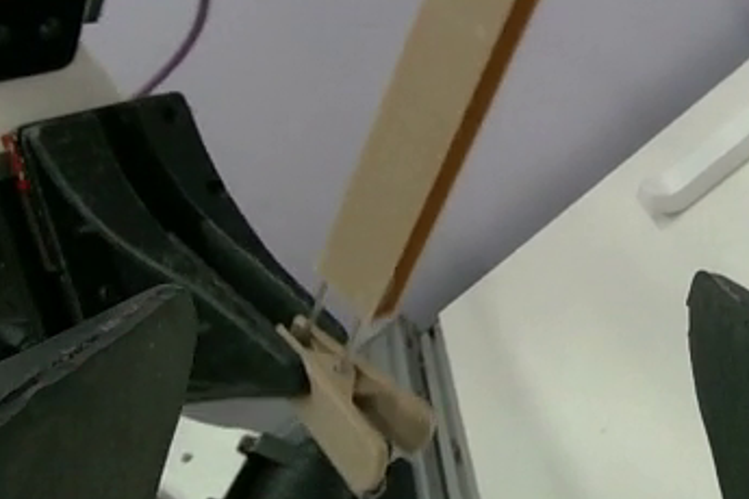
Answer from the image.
The tan clip at <357, 413>: how far in front of the fingers, along the direction the hand points?
Answer:
approximately 30 millimetres
How far left/right must the TCP travel to sit in line with the tan clip at <357, 413>?
Answer:
27 millimetres left
